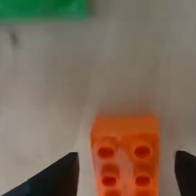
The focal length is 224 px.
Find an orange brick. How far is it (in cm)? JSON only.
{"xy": [125, 181], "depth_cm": 10.9}
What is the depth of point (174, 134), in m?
0.116
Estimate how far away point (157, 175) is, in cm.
10.6
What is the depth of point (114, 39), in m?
0.098
